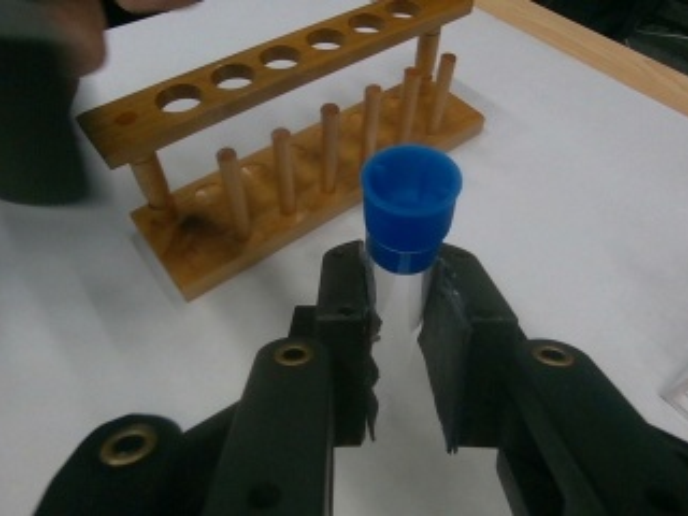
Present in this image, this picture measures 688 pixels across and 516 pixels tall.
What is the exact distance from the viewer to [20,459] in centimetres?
20.7

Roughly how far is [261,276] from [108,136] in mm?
105

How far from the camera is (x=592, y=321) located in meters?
0.253

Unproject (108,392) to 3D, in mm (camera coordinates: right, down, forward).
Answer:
(-113, 65, 226)

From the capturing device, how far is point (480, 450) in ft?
0.696

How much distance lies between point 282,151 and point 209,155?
0.115 m

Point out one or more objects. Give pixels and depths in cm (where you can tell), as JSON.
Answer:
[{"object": "blue cap", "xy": [411, 205], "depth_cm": 6.8}, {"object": "wooden tube rack", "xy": [291, 162]}]

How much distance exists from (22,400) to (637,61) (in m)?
0.555

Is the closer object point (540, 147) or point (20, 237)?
point (20, 237)

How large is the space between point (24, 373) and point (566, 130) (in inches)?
14.98

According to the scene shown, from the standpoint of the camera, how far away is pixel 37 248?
0.278m

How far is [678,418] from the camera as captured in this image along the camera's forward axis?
221 millimetres

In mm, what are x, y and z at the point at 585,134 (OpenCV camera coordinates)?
(182, -93, 348)

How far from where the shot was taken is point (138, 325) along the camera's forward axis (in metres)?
0.248

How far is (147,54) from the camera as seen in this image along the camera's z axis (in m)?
0.408

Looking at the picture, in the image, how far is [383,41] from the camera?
0.267m

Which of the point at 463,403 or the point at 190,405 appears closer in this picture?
the point at 463,403
